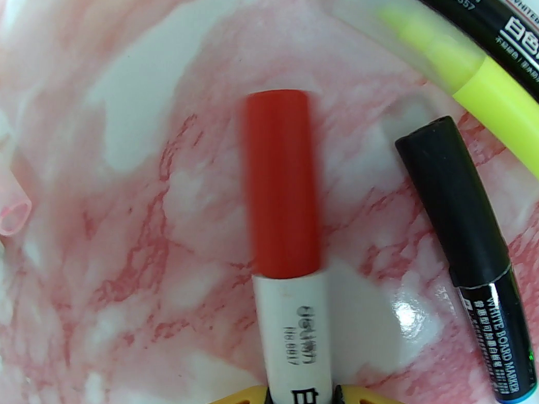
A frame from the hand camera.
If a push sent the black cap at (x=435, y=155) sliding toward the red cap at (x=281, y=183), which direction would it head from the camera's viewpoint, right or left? left
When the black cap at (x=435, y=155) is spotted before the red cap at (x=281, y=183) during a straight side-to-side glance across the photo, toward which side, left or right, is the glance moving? left
